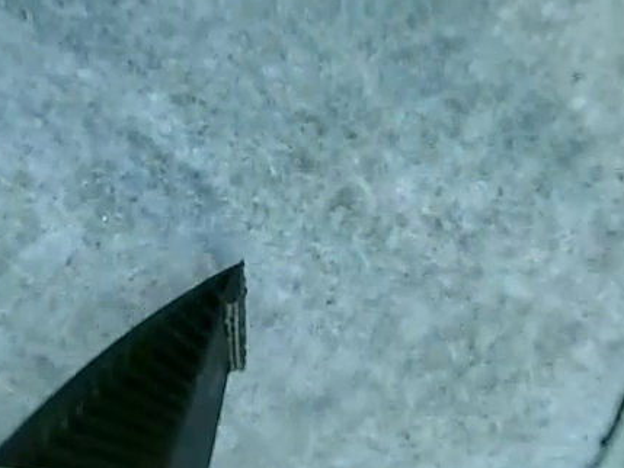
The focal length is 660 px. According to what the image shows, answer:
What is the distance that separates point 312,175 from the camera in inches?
4.83

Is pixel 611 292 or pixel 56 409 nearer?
pixel 56 409

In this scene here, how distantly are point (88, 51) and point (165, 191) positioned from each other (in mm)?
28

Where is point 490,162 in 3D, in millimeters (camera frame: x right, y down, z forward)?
(34, -14, 124)

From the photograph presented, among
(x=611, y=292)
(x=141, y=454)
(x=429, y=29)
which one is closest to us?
(x=141, y=454)

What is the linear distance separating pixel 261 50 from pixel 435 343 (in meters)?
0.069

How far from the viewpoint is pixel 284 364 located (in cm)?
13.7

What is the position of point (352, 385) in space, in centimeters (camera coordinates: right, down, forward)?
(0.8, 3.2, 13.9)

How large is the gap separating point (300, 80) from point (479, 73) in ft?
0.106

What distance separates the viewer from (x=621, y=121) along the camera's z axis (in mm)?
124

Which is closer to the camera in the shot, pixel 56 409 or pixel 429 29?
pixel 56 409

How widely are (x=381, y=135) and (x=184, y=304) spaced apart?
0.047 meters

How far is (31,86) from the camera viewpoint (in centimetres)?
11.3

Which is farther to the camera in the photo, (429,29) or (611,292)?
(611,292)

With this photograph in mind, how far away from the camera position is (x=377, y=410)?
0.142 meters

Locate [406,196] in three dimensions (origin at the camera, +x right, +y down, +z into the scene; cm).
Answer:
(1.8, -0.7, 12.6)

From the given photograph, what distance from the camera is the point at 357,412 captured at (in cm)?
14.2

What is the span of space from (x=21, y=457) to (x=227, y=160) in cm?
6.0

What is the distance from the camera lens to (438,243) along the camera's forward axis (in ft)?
0.425

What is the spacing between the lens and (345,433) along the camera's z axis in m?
0.143

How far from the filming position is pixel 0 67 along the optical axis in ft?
0.365

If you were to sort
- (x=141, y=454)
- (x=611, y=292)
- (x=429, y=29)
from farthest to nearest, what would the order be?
(x=611, y=292), (x=429, y=29), (x=141, y=454)

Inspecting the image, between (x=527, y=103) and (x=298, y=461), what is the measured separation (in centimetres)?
8.8
